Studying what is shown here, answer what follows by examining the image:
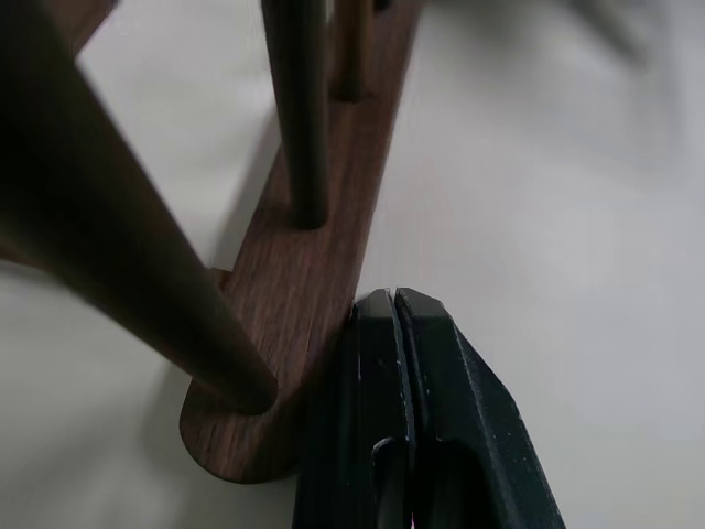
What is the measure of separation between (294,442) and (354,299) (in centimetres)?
3.1

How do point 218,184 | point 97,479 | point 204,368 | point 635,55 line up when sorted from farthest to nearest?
point 635,55
point 218,184
point 97,479
point 204,368

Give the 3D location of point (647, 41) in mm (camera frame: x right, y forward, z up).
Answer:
(104, 150, 79)

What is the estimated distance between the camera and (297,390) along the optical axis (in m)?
0.08

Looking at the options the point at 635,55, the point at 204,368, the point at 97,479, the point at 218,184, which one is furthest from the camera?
the point at 635,55

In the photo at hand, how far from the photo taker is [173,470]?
3.17 inches

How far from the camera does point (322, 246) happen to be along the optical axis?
0.10m

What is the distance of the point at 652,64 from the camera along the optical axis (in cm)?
14.5

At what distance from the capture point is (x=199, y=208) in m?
0.11

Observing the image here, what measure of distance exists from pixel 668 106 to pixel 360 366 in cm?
13.8

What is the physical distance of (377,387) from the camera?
6.3 cm

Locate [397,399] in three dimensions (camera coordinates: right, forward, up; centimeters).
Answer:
(0.6, 6.1, -1.9)

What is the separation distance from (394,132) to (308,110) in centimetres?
5.0

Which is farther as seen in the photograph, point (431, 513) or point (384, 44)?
point (384, 44)

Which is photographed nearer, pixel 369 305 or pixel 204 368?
pixel 204 368

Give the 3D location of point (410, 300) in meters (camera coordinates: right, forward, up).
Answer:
(0.011, 0.086, -0.007)

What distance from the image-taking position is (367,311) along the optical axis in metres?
0.08

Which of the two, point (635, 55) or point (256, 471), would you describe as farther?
point (635, 55)

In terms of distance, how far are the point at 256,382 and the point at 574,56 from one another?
0.481 ft

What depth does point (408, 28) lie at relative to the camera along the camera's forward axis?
13.5cm

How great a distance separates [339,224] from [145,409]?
5.5cm

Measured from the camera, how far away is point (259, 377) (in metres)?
0.07

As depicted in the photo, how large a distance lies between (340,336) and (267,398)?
1.9 cm
